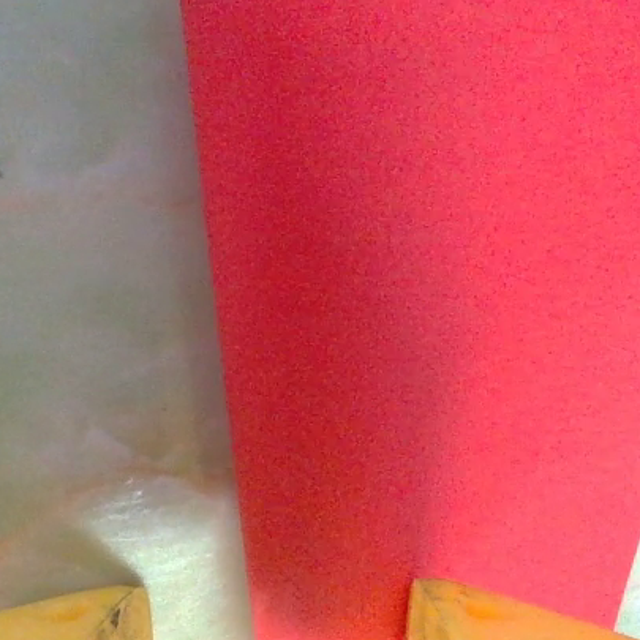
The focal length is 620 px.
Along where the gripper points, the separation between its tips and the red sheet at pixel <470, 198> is 14 mm.
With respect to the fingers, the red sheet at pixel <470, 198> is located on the right.
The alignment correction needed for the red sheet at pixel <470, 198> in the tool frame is 26 mm to the right and 53 mm up.
